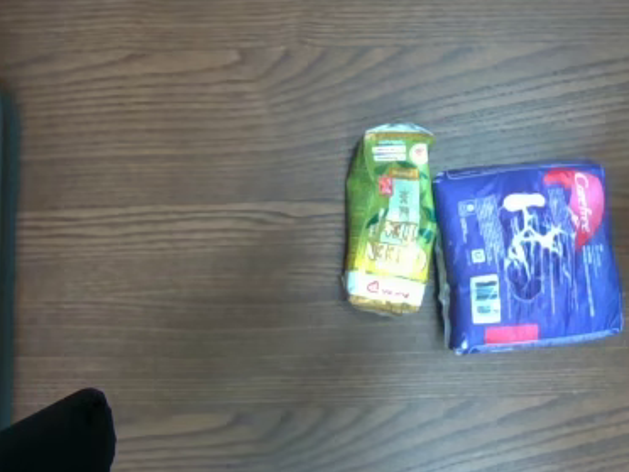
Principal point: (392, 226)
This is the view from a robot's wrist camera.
How many centimetres is the blue packet from the camera along each axis? The axes are x right, y down, z forward; give signed x, y, z.
9.6, 4.5, 37.7
Determine the vector, in centimetres, from the camera's origin to the barcode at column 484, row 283, with components along x right, y down, z forward.
6.5, 3.9, 37.8
